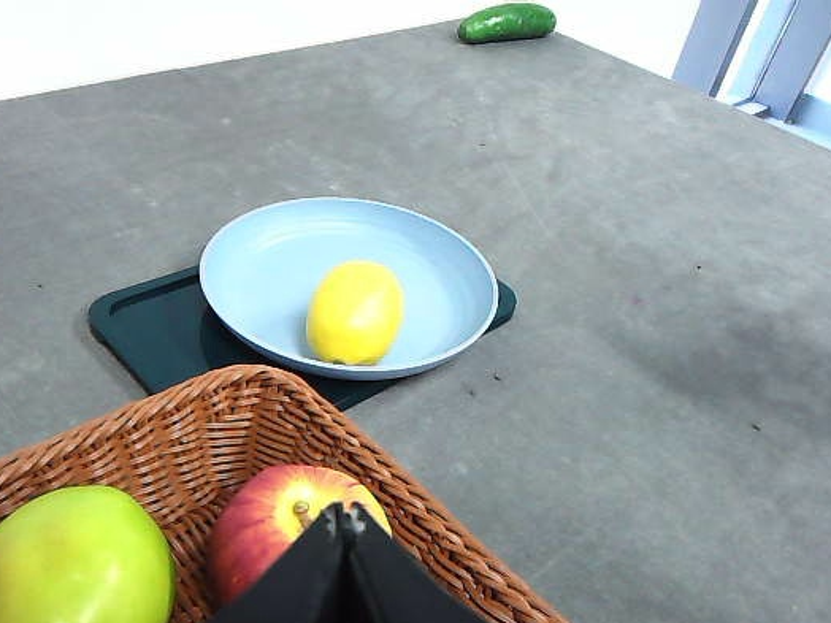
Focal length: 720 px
Not the length, the width: how wide is the yellow lemon?
A. 5.6 centimeters B. 8.3 centimeters

A

Measure the straight-line distance from the red-yellow apple near (281,498) to the yellow lemon near (356,309).
A. 16.5 centimeters B. 29.9 centimeters

A

